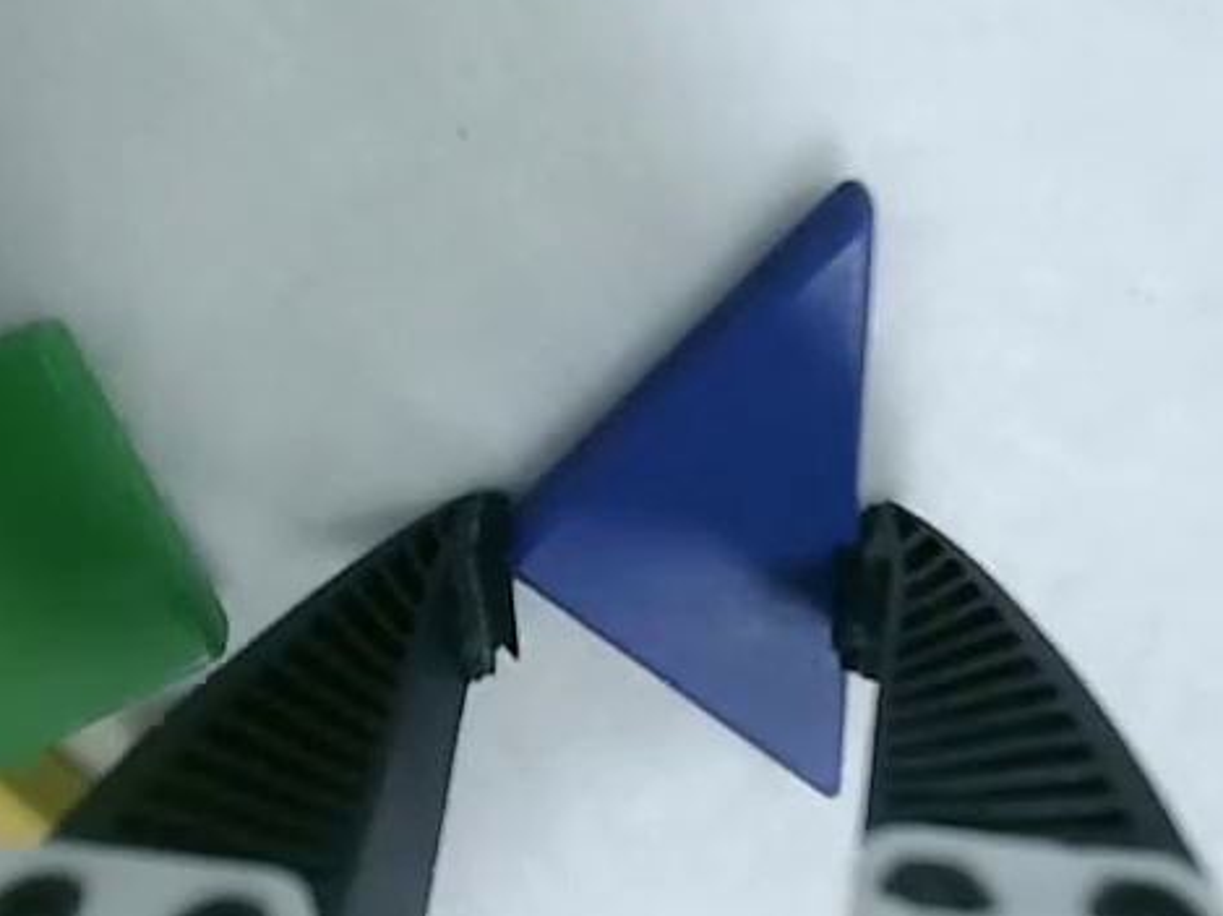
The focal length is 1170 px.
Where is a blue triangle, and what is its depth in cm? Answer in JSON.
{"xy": [689, 531], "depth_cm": 12.1}
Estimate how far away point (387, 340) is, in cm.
12.4
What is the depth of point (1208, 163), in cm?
11.8
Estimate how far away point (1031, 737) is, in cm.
9.2
